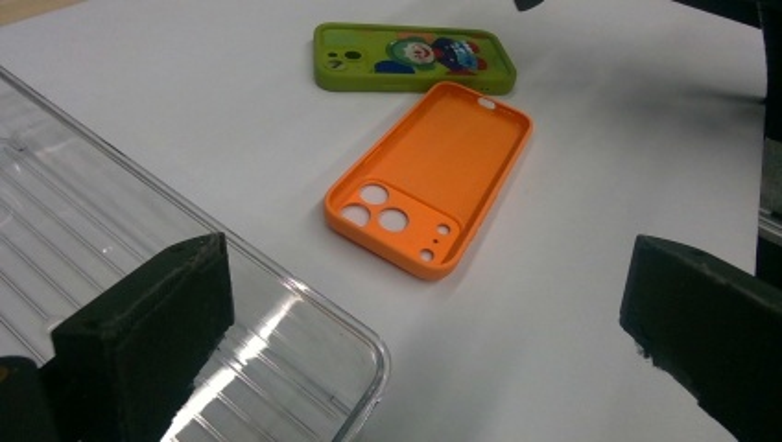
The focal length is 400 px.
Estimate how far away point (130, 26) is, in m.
0.301
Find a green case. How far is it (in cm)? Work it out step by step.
Location: (373, 58)
Opposite edges: (314, 56), (509, 59)
Span in the image = √((509 - 314)² + (59 - 56)²) = 195 px
True span ≈ 15.2 cm
Depth = focal length × true span / span in the image = 400 × 15.2 / 195 = 31.2 cm
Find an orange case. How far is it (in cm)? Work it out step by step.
Location: (412, 197)
Opposite edges: (377, 142), (489, 205)
Span in the image = √((489 - 377)² + (205 - 142)²) = 129 px
True span ≈ 7.7 cm
Depth = focal length × true span / span in the image = 400 × 7.7 / 129 = 23.9 cm
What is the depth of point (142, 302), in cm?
6.1
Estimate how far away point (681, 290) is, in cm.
7.1
